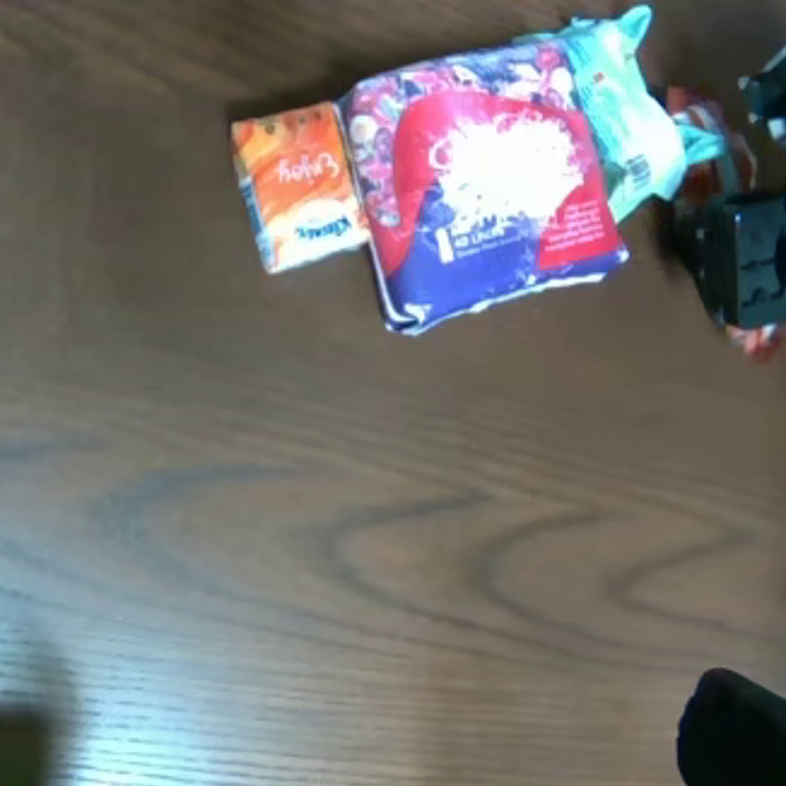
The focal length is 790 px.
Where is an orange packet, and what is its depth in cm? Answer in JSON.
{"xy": [290, 153], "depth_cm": 38.5}
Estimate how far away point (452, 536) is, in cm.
44.8
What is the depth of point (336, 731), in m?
0.432
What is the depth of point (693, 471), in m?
0.492
